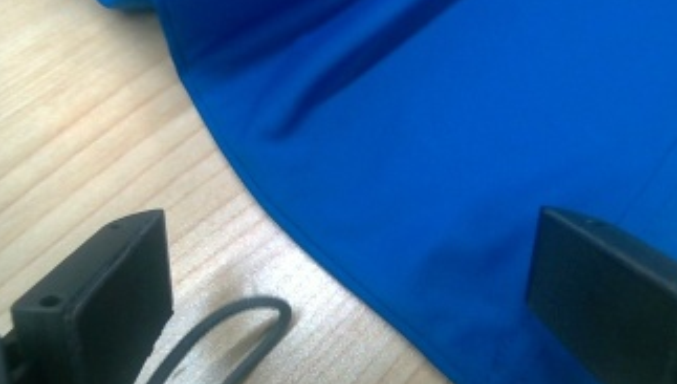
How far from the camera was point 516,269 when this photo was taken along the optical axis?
0.102 metres

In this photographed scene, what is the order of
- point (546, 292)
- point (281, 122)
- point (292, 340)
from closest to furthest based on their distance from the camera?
point (546, 292) → point (292, 340) → point (281, 122)

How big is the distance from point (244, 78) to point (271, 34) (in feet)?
0.051

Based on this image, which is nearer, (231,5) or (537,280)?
(537,280)

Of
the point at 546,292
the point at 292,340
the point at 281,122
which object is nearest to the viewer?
the point at 546,292

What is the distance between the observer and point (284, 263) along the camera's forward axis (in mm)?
121

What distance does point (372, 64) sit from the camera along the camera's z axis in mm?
134

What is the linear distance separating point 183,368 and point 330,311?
0.040 metres

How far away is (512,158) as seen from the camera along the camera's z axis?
0.385ft

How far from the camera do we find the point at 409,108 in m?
0.125

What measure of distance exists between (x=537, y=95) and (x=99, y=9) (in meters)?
0.145

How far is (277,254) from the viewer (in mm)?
121

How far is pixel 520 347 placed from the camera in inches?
4.24

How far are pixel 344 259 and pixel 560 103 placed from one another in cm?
7.1

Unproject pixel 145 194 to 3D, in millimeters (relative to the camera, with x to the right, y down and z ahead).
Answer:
(-56, 1, 129)

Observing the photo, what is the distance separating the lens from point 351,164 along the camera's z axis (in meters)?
0.127

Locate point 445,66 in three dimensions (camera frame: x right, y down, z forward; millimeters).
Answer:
(30, -36, 134)

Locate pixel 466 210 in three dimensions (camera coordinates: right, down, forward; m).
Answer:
(0.029, 0.004, 0.108)

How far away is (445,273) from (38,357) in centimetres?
9.0

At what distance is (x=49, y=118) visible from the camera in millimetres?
139

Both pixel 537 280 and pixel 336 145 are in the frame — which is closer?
pixel 537 280

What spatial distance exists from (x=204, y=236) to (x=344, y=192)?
4.1cm
